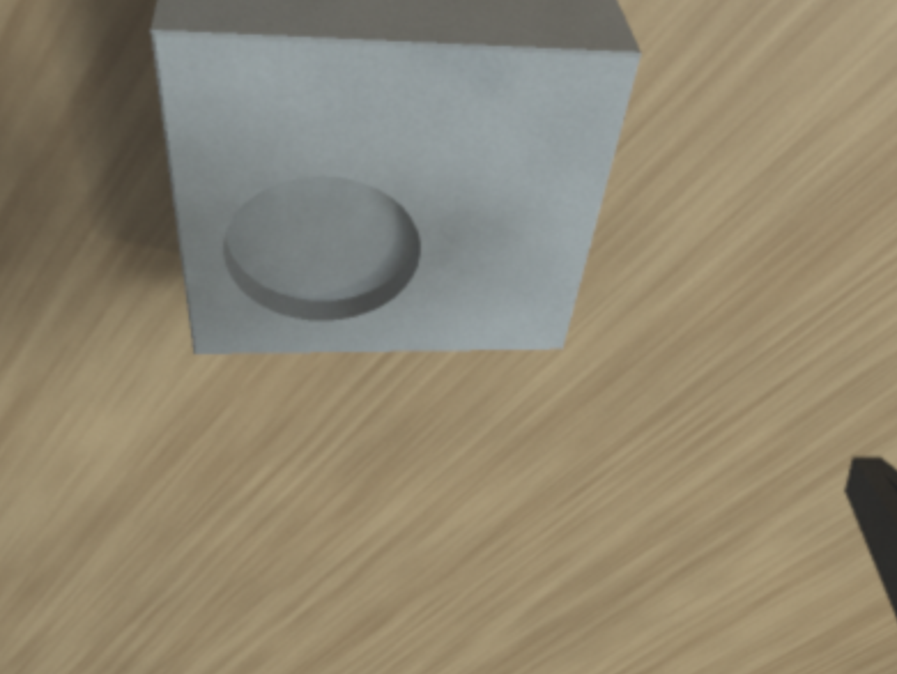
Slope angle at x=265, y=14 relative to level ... 90°
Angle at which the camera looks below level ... 42°
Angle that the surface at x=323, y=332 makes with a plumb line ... 89°
